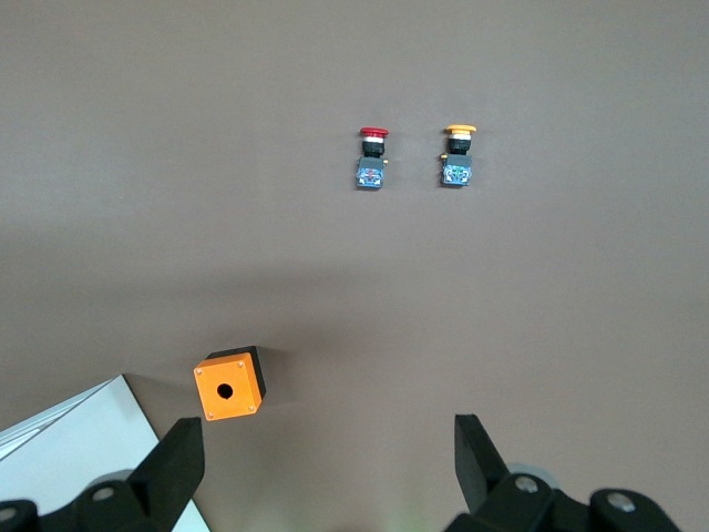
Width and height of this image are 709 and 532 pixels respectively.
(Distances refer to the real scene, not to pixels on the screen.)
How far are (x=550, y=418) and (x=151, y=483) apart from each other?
65.4 cm

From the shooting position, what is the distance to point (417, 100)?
1.888ft

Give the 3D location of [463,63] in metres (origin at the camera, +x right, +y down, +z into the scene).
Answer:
(0.142, -0.271, 0.567)

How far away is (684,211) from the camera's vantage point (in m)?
0.59

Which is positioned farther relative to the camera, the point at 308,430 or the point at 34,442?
the point at 308,430

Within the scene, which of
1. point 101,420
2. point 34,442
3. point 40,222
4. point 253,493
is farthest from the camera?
point 253,493

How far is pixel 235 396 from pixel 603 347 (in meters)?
0.53

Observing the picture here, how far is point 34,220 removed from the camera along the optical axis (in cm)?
61.4

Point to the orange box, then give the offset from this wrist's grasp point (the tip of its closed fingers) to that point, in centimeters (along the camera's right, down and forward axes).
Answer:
[228,388], offset (-16.7, 10.7, 42.8)

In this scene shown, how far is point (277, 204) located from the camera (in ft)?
1.98

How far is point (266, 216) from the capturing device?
60.6 centimetres

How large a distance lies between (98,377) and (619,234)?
0.80 meters

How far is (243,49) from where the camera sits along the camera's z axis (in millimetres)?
571

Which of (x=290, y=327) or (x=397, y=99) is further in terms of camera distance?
(x=290, y=327)

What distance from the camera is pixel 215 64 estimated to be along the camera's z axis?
0.57 meters

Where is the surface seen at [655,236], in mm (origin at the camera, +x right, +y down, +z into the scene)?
(418, -44, 596)

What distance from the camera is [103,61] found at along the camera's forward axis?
577 mm

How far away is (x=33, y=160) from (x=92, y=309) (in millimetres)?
226
